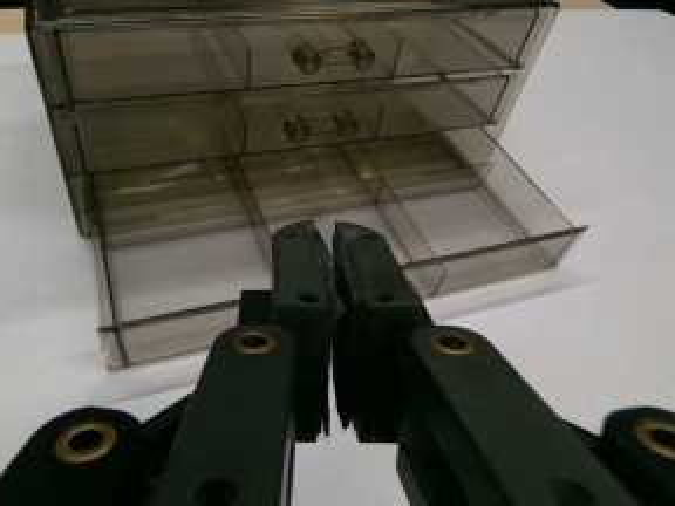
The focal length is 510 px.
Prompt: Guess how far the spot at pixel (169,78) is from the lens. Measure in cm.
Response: 20.0 centimetres

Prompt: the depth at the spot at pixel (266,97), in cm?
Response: 22.4 centimetres

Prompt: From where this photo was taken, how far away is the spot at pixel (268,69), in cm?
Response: 21.5 centimetres

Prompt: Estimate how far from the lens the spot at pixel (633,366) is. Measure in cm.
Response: 23.7 centimetres

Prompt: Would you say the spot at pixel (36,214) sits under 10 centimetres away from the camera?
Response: no

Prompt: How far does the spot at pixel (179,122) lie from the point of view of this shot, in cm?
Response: 21.5 centimetres

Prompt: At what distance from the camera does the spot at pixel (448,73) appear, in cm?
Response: 25.7 centimetres

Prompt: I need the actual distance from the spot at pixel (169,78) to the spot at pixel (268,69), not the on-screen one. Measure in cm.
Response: 4.2 centimetres

